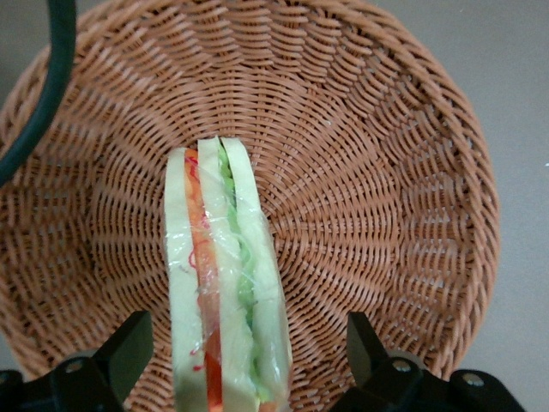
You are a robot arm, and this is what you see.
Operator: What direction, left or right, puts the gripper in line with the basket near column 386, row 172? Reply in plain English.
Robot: The basket near column 386, row 172 is positioned to the gripper's right.
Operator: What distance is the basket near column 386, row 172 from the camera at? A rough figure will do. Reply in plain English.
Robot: Looking through the camera, the basket near column 386, row 172 is about 9 inches away.
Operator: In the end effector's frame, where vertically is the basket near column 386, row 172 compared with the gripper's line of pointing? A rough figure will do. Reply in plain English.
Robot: In the gripper's frame, the basket near column 386, row 172 sits relative to its pointing line, up or down, at 3 inches up.
